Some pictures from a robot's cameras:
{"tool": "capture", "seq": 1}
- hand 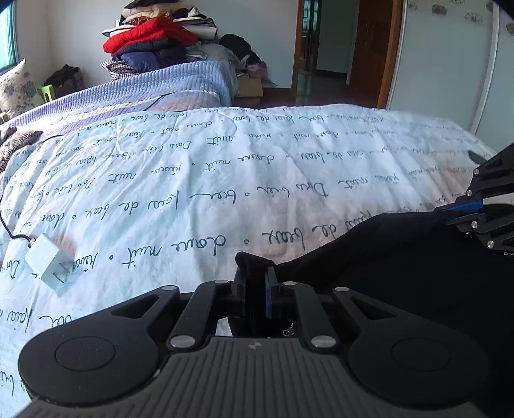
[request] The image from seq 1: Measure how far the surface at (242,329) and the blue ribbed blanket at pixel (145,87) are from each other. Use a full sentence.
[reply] The Euclidean distance from the surface at (242,329) to the blue ribbed blanket at pixel (145,87) measures 94 cm.
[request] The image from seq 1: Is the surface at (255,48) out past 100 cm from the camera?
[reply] Yes.
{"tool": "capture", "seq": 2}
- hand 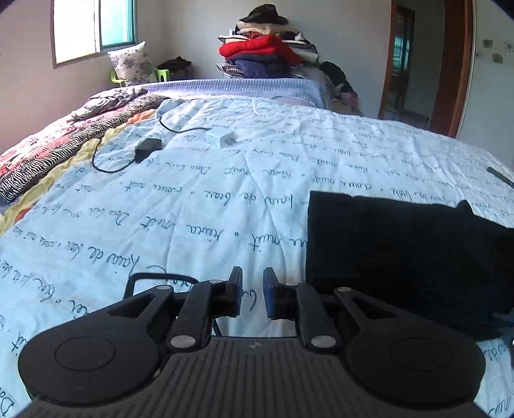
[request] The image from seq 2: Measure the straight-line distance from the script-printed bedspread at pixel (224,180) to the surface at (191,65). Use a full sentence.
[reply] Going straight from the script-printed bedspread at pixel (224,180) to the surface at (191,65) covers 301 cm.
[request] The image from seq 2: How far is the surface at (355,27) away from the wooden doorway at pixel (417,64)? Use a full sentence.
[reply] The straight-line distance between the surface at (355,27) and the wooden doorway at pixel (417,64) is 174 cm.
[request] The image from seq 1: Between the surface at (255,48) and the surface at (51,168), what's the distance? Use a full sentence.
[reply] A string stretched from the surface at (255,48) to the surface at (51,168) would measure 224 cm.
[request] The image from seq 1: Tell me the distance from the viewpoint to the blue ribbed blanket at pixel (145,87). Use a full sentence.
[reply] The blue ribbed blanket at pixel (145,87) has a depth from the camera of 77 cm.
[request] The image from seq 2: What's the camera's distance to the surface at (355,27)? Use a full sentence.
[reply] The estimated depth of the surface at (355,27) from the camera is 175 cm.
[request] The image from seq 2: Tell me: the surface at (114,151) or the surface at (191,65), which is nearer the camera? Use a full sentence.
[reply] From the camera's viewpoint, the closer of the surface at (114,151) and the surface at (191,65) is the surface at (114,151).
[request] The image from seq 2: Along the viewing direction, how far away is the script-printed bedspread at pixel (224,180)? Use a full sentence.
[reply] By my estimate, the script-printed bedspread at pixel (224,180) is 33 cm from the camera.
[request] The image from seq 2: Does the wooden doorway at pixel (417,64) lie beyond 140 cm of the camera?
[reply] Yes.
